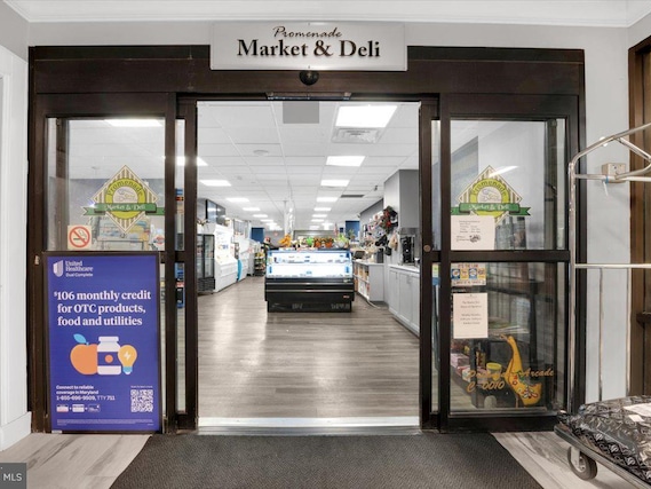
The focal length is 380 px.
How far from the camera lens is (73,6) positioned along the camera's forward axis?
2.54 meters

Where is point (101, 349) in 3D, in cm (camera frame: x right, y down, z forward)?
(-154, 72, 253)

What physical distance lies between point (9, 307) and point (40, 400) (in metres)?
0.68

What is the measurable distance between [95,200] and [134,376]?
126cm

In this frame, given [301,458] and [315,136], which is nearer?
[301,458]

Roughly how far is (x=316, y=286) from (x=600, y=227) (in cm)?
504

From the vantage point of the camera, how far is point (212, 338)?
5324 mm

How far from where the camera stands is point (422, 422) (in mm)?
2650

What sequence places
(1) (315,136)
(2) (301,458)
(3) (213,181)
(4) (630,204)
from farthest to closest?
1. (3) (213,181)
2. (1) (315,136)
3. (4) (630,204)
4. (2) (301,458)

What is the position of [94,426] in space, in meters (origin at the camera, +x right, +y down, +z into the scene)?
(-1.59, 1.25, 2.53)

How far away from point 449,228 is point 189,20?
232 cm

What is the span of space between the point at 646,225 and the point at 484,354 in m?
1.41

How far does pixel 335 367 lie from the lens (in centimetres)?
408

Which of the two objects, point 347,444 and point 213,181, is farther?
point 213,181

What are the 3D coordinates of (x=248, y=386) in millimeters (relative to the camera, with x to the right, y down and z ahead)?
(-714, 1317, 3465)

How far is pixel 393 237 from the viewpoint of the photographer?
7509 millimetres

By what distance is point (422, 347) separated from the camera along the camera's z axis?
269 centimetres

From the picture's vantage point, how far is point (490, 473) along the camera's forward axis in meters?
2.16

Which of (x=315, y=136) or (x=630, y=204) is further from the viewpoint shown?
(x=315, y=136)

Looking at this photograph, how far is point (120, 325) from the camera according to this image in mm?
2539

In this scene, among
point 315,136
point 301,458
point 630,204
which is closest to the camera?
point 301,458

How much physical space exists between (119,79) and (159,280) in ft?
4.63

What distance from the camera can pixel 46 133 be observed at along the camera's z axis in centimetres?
257
